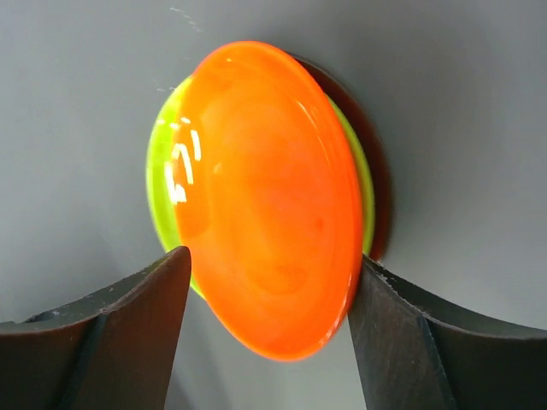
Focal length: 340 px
How far is the orange plate at [266, 196] from the point at [185, 121] (centimeters)? A rough figure will do.
7 centimetres
Let me know the depth of the red plate at [382, 183]. Use centimeters. A rough figure will do.
17 centimetres
Is the lime green plate at [163, 171] more in the foreground than the orange plate at [266, 196]? (yes/no)
no
The point at [337, 32] and the point at [152, 61]: which one is nearer to the camera?
the point at [337, 32]
What's the z-distance of the point at [514, 354] from the camera (centimeters)? A rough figure will do.
5 centimetres
Is the point at [281, 256] in front of the point at [114, 76], as seen from the camera? (yes/no)
yes
